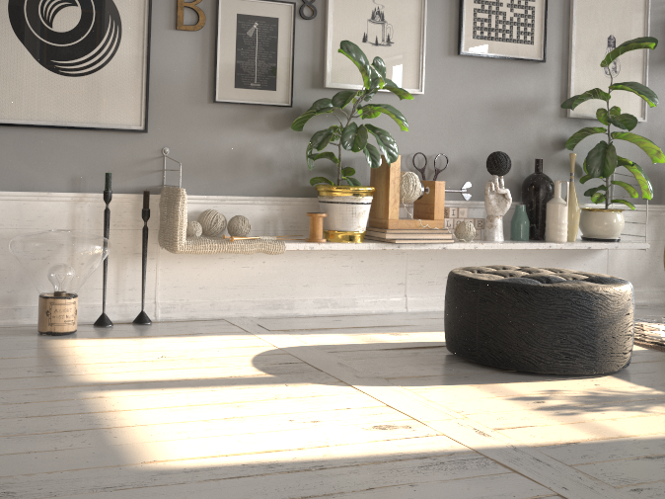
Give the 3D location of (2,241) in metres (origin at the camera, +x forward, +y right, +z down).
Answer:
(3.82, -1.47, -0.03)

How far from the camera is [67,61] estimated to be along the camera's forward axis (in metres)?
3.84

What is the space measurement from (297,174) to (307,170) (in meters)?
0.06

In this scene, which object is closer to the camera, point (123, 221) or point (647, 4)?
point (123, 221)

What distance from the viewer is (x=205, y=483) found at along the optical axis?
6.74 ft

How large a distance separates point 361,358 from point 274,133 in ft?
4.47

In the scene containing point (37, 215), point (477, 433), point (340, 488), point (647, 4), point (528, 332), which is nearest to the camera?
point (340, 488)

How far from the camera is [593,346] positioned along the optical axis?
10.9 ft

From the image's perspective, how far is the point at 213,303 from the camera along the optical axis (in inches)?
168

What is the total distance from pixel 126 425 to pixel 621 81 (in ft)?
12.8

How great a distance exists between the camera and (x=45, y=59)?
380 cm

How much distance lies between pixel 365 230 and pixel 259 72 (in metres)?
0.94

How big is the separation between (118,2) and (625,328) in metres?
2.58

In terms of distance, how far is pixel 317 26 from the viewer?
4393mm

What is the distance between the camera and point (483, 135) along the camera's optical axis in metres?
4.90

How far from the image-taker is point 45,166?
3.87m

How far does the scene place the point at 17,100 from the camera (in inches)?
148

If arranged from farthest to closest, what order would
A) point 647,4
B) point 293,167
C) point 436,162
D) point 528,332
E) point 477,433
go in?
point 647,4, point 436,162, point 293,167, point 528,332, point 477,433

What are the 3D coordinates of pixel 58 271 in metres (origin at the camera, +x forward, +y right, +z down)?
(3.54, -1.13, 0.09)

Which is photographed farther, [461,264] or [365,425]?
[461,264]

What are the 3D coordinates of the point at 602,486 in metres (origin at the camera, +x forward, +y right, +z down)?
(2.19, 0.64, 0.56)

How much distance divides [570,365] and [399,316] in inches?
53.7
